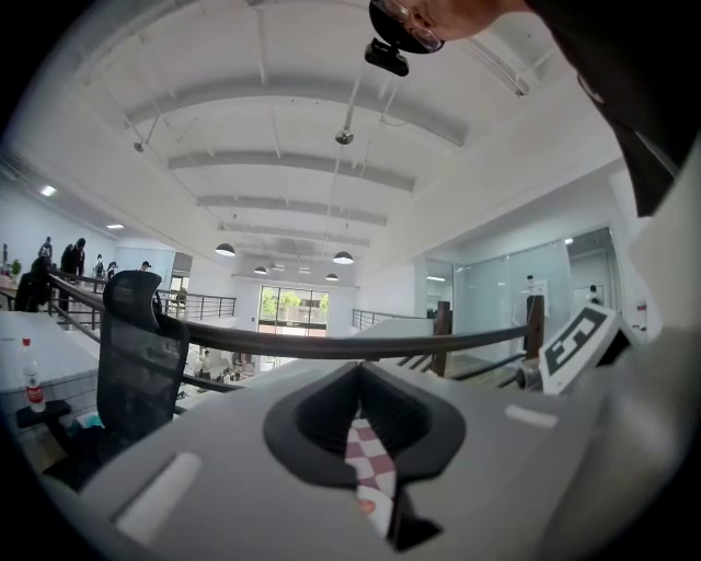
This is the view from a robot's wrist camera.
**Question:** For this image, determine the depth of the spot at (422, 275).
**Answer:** 361.9 centimeters

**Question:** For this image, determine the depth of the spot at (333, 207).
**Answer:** 417.9 centimeters

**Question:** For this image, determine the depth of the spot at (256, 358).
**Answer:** 499.3 centimeters

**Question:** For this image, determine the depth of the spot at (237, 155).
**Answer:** 234.6 centimeters

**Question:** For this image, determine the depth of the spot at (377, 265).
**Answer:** 517.9 centimeters

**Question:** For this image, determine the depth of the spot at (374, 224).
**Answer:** 449.9 centimeters

